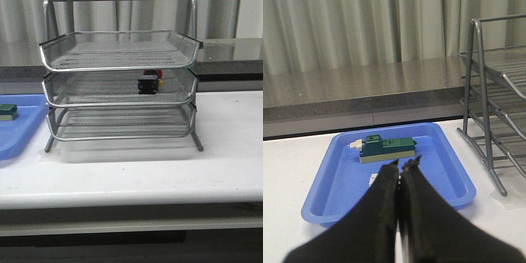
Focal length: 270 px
Estimate the distance between the camera and the blue tray at (452, 170).
Approx. 47.8 centimeters
checking depth order, the surface at (438, 147) or the surface at (488, 71) nearer the camera?
The surface at (488, 71)
Between the surface at (423, 102) and the surface at (293, 21), what's closest to the camera?
The surface at (423, 102)
Need to know the nearer one: the surface at (414, 213) or the surface at (352, 47).
The surface at (414, 213)
From where this photo was taken, how far away is the surface at (269, 76)?
Approx. 122.7 centimeters
Roughly how far is the surface at (414, 213) from the blue tray at (452, 170) in the actual scene?
Approx. 41.2 centimeters
